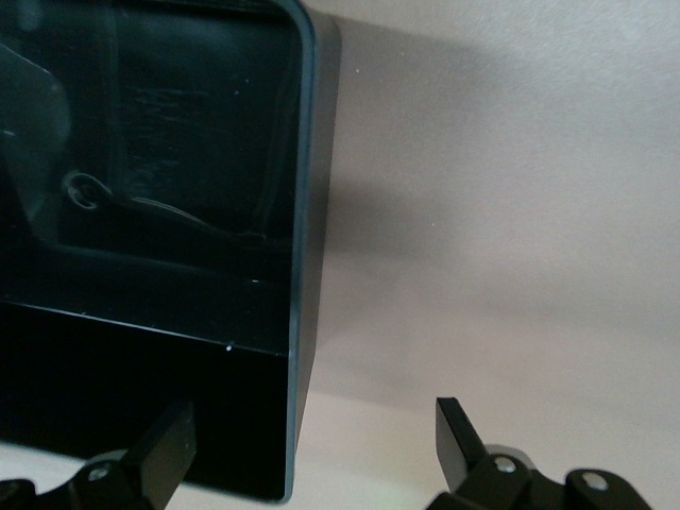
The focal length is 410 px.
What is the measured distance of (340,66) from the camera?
195 mm

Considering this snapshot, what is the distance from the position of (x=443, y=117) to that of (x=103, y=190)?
0.204 m

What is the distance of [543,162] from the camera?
20.4 centimetres

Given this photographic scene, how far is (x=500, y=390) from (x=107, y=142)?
298 mm

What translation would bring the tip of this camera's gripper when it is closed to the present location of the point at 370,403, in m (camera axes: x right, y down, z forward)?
(0.032, 0.053, 0.153)

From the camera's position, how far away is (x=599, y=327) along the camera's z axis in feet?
0.815

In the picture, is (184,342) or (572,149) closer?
(572,149)

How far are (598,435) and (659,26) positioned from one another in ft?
0.867

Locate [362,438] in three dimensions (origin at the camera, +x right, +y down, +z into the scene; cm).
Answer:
(1.7, 15.1, 34.1)

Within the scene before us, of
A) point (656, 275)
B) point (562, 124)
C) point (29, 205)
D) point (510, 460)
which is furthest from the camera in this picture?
point (29, 205)

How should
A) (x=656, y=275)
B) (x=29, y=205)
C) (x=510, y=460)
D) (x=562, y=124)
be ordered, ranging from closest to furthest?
(x=510, y=460) → (x=562, y=124) → (x=656, y=275) → (x=29, y=205)

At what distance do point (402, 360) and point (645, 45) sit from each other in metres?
0.217

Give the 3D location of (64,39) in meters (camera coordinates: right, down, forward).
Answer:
(-0.142, -0.111, 0.208)

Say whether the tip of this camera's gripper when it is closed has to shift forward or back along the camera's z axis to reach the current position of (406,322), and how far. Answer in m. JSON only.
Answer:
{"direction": "forward", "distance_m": 0.106}

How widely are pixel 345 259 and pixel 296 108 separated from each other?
0.092 meters

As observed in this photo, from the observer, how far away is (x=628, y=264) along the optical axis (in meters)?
0.224

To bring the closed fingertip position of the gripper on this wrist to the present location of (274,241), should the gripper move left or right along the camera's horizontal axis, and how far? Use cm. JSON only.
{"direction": "left", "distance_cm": 3.1}

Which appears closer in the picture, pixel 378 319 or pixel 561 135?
pixel 561 135

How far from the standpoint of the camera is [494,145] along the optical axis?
203 mm

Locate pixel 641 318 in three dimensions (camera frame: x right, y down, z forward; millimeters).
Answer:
(176, 36, 240)

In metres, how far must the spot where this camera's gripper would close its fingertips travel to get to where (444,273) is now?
0.120

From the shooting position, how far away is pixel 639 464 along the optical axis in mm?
305

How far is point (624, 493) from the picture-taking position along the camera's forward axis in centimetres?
9.1

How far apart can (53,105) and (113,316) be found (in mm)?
152

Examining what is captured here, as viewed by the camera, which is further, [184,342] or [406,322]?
[184,342]

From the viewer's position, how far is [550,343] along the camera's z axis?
260mm

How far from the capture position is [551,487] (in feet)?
0.333
